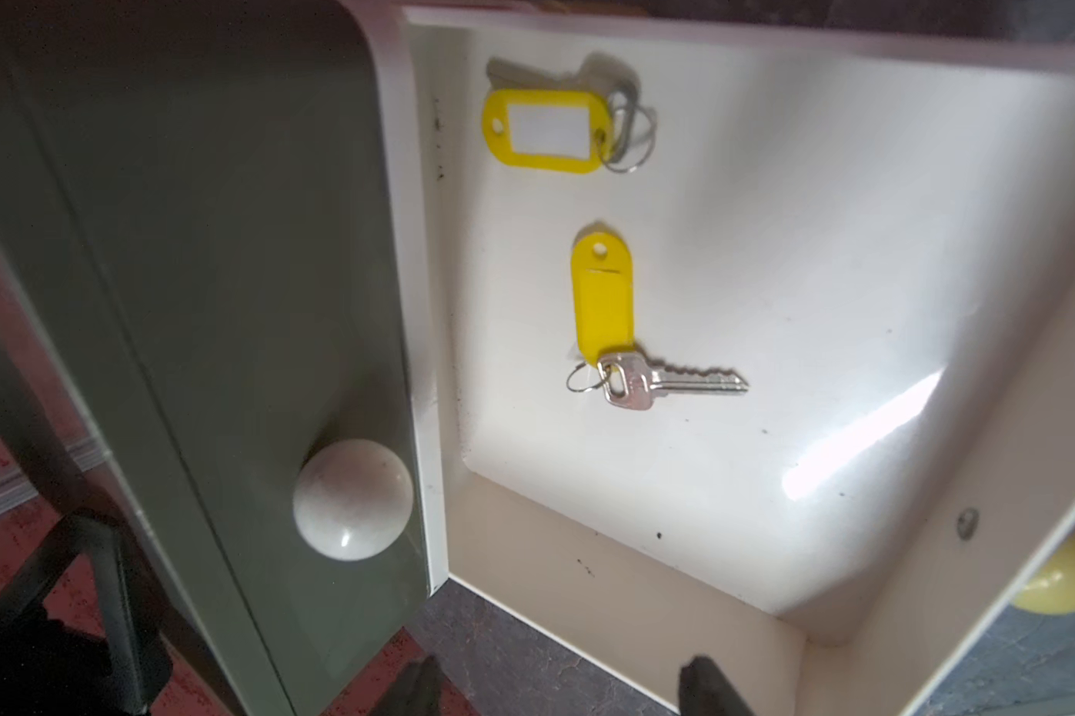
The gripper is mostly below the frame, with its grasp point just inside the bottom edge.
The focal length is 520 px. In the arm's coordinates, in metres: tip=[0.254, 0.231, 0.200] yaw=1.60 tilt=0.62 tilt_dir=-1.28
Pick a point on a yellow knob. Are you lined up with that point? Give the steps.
Yellow knob: at (1071, 583)
Spot straight below the gripper: (754, 384)
Gap right in the image ≈ 0.083 m
Gap up in the image ≈ -0.004 m
Image right, in the arm's axes = (cos(yaw), sin(yaw)) = (cos(1.60), sin(1.60)) = (-0.029, 1.000)
Image up, in the arm's axes = (-sin(yaw), cos(yaw)) = (-1.000, -0.029)
Move = gap right · image right + gap up · image up = 0.083 · (-0.029, 1.000) + (-0.004) · (-1.000, -0.029) = (0.002, 0.083) m
Goal = tip + move = (0.254, 0.231) + (0.002, 0.083) = (0.256, 0.314) m
Distance to move = √(0.002² + 0.083²) = 0.083 m
Lined up (within 0.02 m)? 0.083 ≥ 0.02, so no
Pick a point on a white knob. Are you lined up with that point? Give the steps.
White knob: at (353, 487)
Spot straight below the gripper: (754, 384)
Gap right in the image ≈ -0.065 m
Gap up in the image ≈ 0.007 m, ignoring height (the point only appears below the landing spot because of the viewpoint)
Image right, in the arm's axes = (cos(yaw), sin(yaw)) = (cos(1.60), sin(1.60)) = (-0.029, 1.000)
Image up, in the arm's axes = (-sin(yaw), cos(yaw)) = (-1.000, -0.029)
Move = gap right · image right + gap up · image up = -0.065 · (-0.029, 1.000) + 0.007 · (-1.000, -0.029) = (-0.005, -0.065) m
Goal = tip + move = (0.254, 0.231) + (-0.005, -0.065) = (0.249, 0.166) m
Distance to move = √((-0.005)² + (-0.065)²) = 0.065 m
Lined up (within 0.02 m)? 0.065 ≥ 0.02, so no
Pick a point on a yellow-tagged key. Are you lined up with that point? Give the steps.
Yellow-tagged key: at (599, 256)
Spot straight below the gripper: (754, 384)
Gap right in the image ≈ -0.058 m
Gap up in the image ≈ 0.031 m
Image right, in the arm's axes = (cos(yaw), sin(yaw)) = (cos(1.60), sin(1.60)) = (-0.029, 1.000)
Image up, in the arm's axes = (-sin(yaw), cos(yaw)) = (-1.000, -0.029)
Move = gap right · image right + gap up · image up = -0.058 · (-0.029, 1.000) + 0.031 · (-1.000, -0.029) = (-0.029, -0.059) m
Goal = tip + move = (0.254, 0.231) + (-0.029, -0.059) = (0.225, 0.172) m
Distance to move = √((-0.029)² + (-0.059)²) = 0.066 m
Lined up (within 0.02 m)? 0.066 ≥ 0.02, so no
